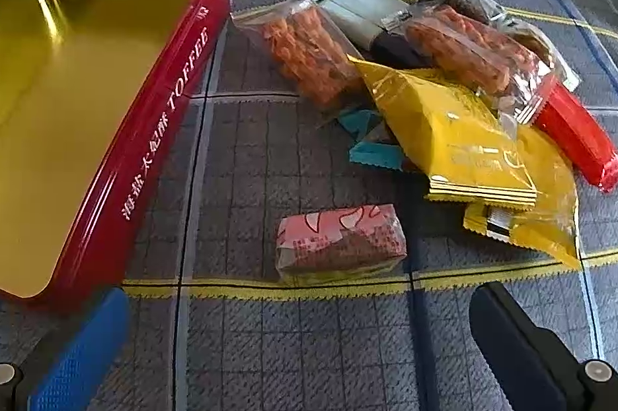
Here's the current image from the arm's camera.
- Would cropping away the right half of the photo leave the red packet at pixel (564, 120) in it?
= no
- If the robot clears objects from left to right in the image, which does it pick first, the red packet at pixel (564, 120) or the small pink packet at pixel (329, 245)?
= the small pink packet
